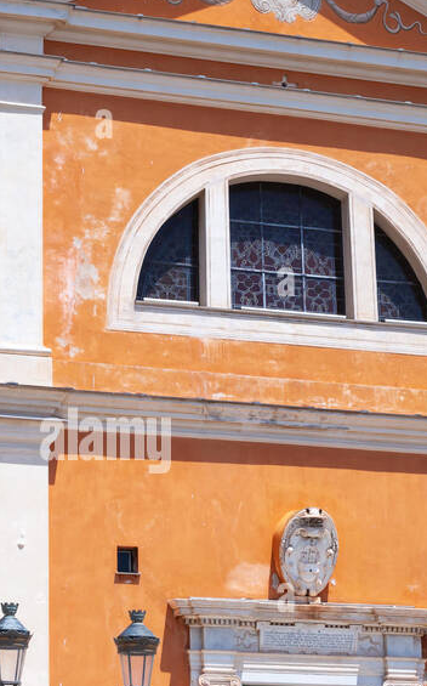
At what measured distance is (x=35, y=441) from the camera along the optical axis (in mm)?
18158

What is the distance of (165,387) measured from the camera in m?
18.9

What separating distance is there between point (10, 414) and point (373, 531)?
443cm

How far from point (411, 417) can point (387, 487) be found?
863 mm

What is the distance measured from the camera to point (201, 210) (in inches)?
787

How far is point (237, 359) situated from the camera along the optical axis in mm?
19387

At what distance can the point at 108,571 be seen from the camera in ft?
59.2

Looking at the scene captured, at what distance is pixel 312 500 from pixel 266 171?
4.07 meters

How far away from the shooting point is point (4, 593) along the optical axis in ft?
57.1

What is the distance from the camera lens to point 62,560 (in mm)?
17888

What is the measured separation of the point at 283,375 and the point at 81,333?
243 cm

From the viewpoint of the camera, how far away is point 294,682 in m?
18.3

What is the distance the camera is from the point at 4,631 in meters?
13.6

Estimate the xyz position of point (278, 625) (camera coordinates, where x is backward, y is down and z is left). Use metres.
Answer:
(-18.39, 3.12, -0.72)

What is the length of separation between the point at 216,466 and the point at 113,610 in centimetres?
208

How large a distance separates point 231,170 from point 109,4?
2.43 meters

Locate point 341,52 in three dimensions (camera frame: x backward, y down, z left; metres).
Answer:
(-21.01, -3.52, -1.55)

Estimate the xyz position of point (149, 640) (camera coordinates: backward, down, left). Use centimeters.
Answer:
(-1390, 249, 53)
